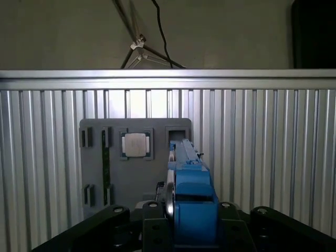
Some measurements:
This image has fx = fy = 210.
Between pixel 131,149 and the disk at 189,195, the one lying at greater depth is pixel 131,149.
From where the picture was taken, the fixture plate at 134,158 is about 38 centimetres away.
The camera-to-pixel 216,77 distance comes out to 39 centimetres.
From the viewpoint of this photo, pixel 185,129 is 38 centimetres away.
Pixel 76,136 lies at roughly 39 centimetres from the camera.
